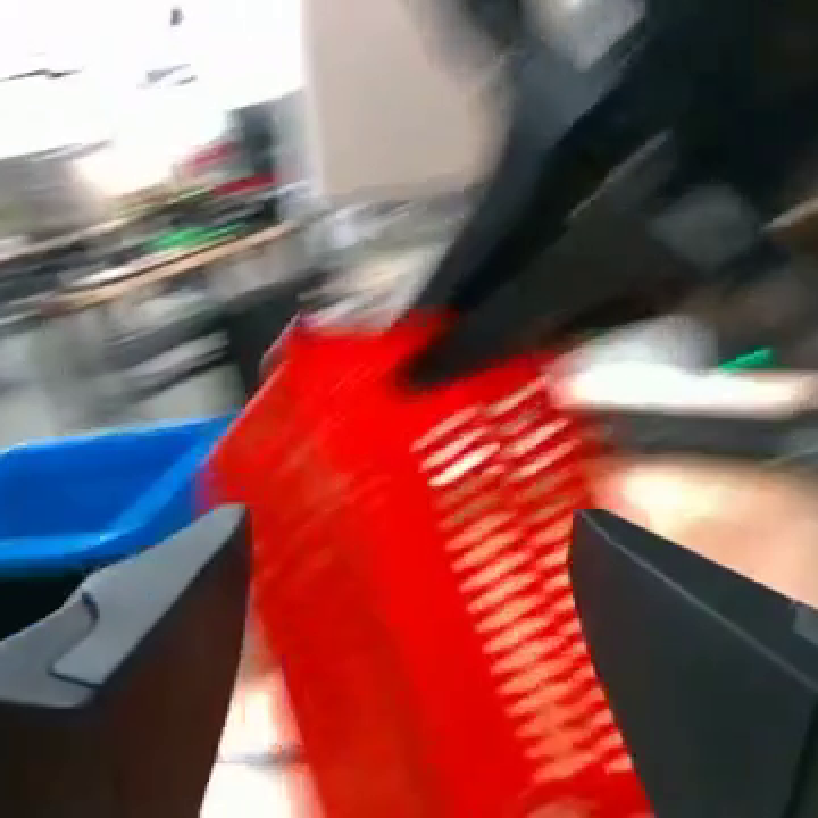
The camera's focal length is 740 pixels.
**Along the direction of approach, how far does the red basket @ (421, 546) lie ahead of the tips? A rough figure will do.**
5 cm

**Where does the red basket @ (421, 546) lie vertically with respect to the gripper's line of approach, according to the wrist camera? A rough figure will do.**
down by 3 cm

